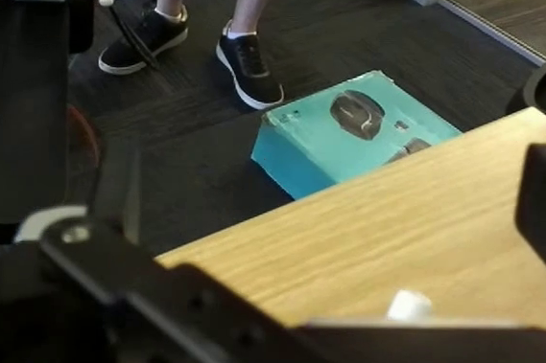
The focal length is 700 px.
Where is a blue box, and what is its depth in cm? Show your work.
Position in the image: (349, 129)
Endpoints: (259, 164), (419, 102)
Size in pixels = √((419 − 259)² + (164 − 102)²) = 172 px
True size ≈ 17.7 cm
Depth = focal length × true size / size in pixels = 700 × 17.7 / 172 = 72.0 cm
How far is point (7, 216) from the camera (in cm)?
32.8
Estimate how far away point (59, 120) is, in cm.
38.5
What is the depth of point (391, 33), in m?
1.999
